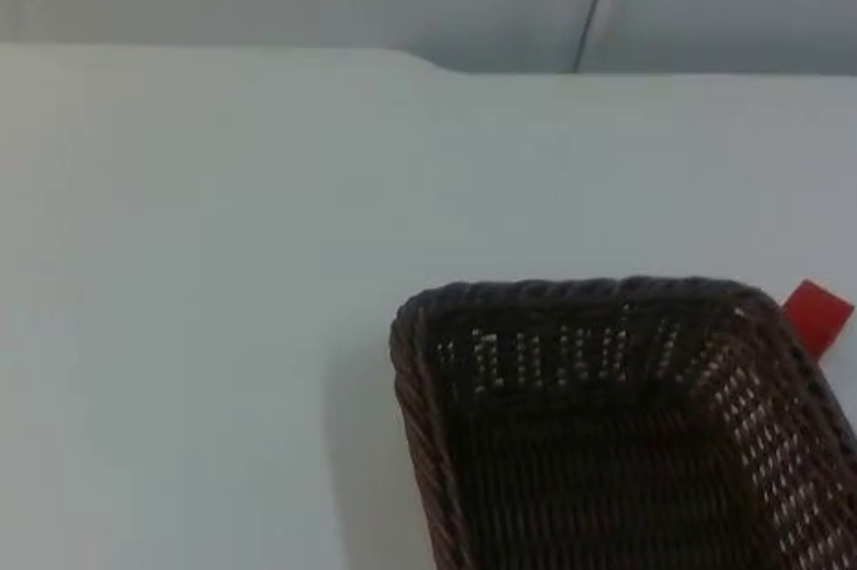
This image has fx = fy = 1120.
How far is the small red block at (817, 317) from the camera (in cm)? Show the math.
Actual size ≈ 3.1 cm
Edges: (791, 294), (838, 335)
Apparent size = √((838 − 791)² + (335 − 294)²) = 62 px
Distance from the camera = focal length × actual size ÷ apparent size = 1120 × 3.1 ÷ 62 = 56.0 cm
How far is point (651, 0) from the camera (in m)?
0.765
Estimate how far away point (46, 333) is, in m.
0.574
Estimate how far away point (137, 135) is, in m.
0.677
